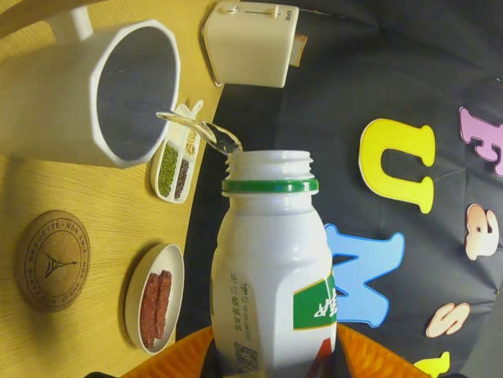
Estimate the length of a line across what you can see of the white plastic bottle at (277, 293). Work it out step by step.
Real size ≈ 4.9 cm
Opposite edges: (211, 293), (335, 293)
Size in the image = 335 - 211 = 124 px
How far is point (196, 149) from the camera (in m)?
0.523
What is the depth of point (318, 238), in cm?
10.1
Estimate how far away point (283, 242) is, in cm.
9.3
